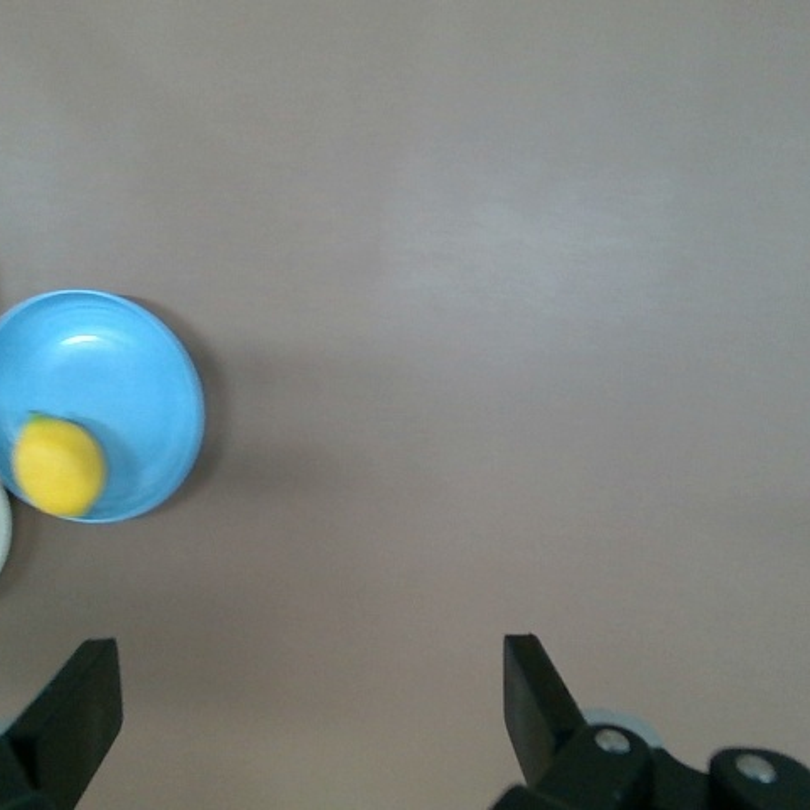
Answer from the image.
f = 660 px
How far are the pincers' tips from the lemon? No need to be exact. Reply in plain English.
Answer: The lemon sits 415 millimeters from the gripper's fingertips.
